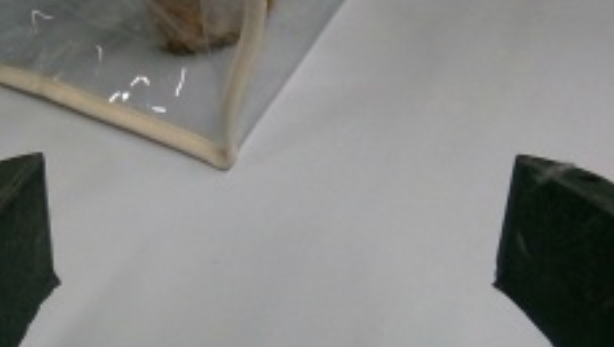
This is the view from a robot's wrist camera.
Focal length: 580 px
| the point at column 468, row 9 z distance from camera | 16 inches |
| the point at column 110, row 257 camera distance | 9 inches |
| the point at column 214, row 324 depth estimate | 9 inches |
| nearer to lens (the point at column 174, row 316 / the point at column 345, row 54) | the point at column 174, row 316 |
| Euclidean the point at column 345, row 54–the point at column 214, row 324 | 7 inches |
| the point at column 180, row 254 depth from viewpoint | 9 inches |
